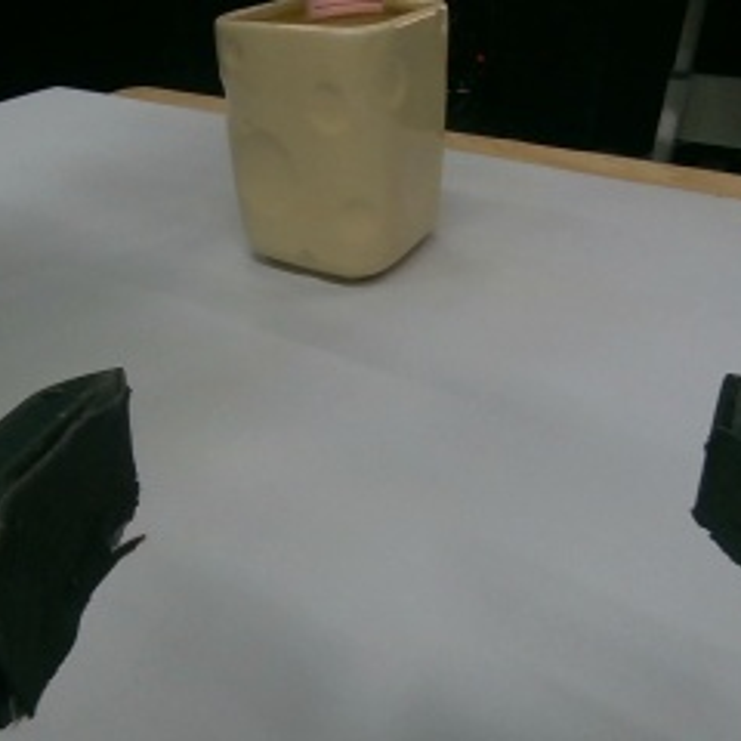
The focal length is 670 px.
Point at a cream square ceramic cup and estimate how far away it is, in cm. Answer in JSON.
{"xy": [338, 131], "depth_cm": 27.0}
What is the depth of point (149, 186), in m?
0.430
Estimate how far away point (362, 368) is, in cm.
26.4
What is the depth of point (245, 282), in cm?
32.3
